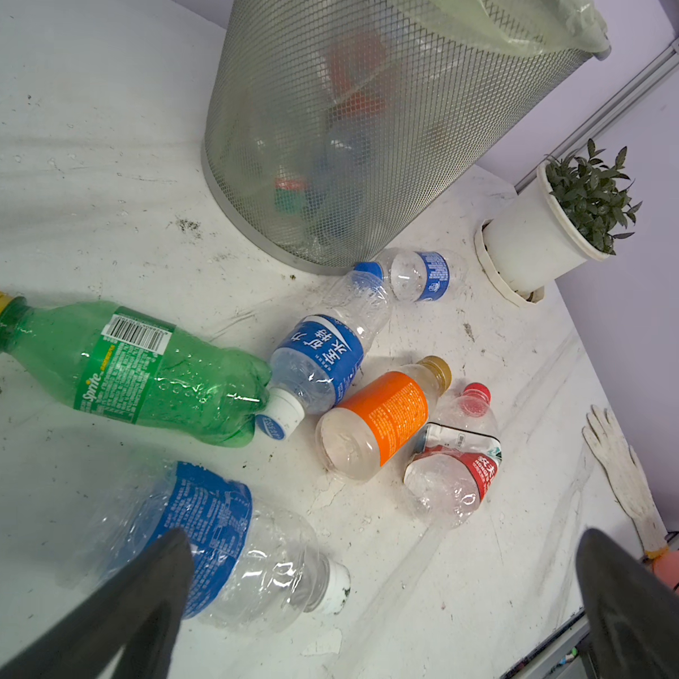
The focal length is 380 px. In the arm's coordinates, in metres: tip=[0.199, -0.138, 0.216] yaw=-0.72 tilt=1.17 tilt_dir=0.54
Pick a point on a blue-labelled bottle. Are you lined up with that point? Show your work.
Blue-labelled bottle: at (218, 516)
Spot straight below the gripper: (211, 588)
Error right in the image ≈ -0.005 m
Error up in the image ≈ 0.030 m
Image right, in the arm's axes = (cos(yaw), sin(yaw)) = (cos(-0.72), sin(-0.72)) = (0.752, -0.659)
Image up, in the arm's axes = (-sin(yaw), cos(yaw)) = (0.659, 0.752)
Move = error right × image right + error up × image up = -0.005 × (0.752, -0.659) + 0.030 × (0.659, 0.752) = (0.016, 0.026) m
Goal = tip + move = (0.199, -0.138) + (0.016, 0.026) = (0.215, -0.112) m
Length of the move = √(0.016² + 0.026²) = 0.031 m
Lined up (within 0.02 m)? 0.031 ≥ 0.02, so no
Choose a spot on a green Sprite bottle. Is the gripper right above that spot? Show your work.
Green Sprite bottle: at (119, 364)
Spot straight below the gripper: (211, 588)
Error right in the image ≈ -0.075 m
Error up in the image ≈ 0.096 m
Image right, in the arm's axes = (cos(yaw), sin(yaw)) = (cos(-0.72), sin(-0.72)) = (0.752, -0.659)
Image up, in the arm's axes = (-sin(yaw), cos(yaw)) = (0.659, 0.752)
Move = error right × image right + error up × image up = -0.075 × (0.752, -0.659) + 0.096 × (0.659, 0.752) = (0.007, 0.122) m
Goal = tip + move = (0.199, -0.138) + (0.007, 0.122) = (0.206, -0.016) m
Length of the move = √(0.007² + 0.122²) = 0.122 m
Lined up (within 0.02 m)? 0.122 ≥ 0.02, so no
